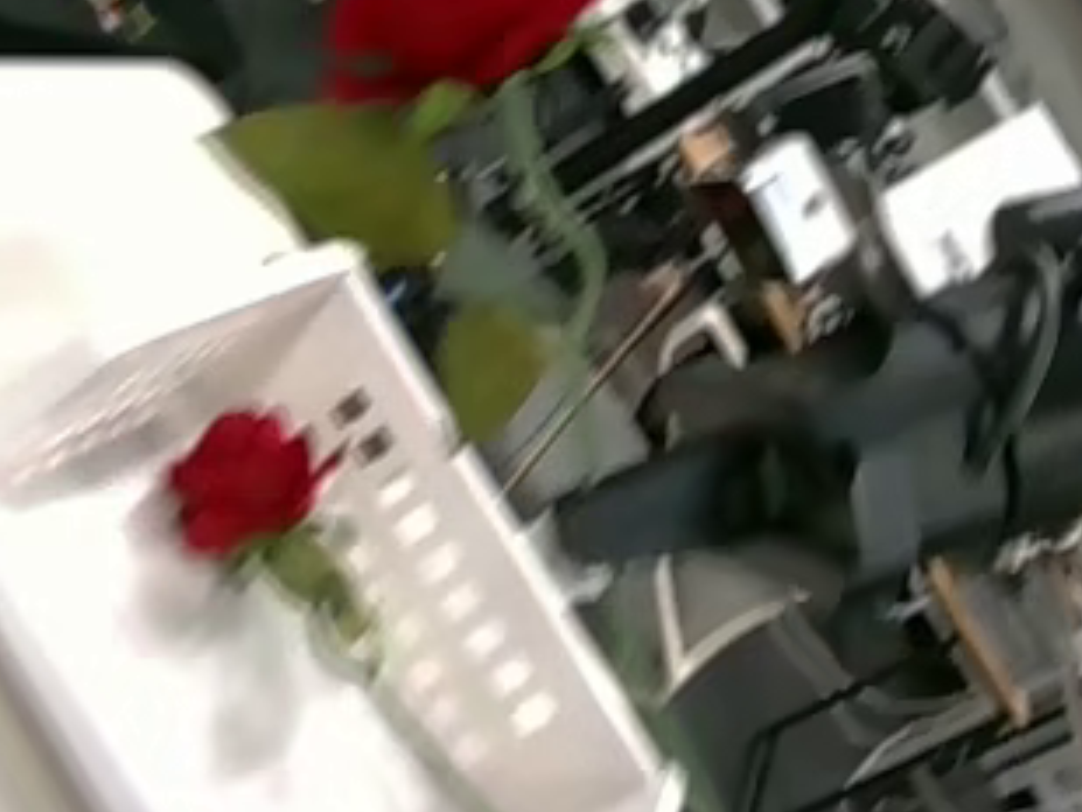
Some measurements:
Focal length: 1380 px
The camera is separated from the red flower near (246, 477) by 66.3 centimeters.
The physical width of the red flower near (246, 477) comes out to 7.5 centimeters.
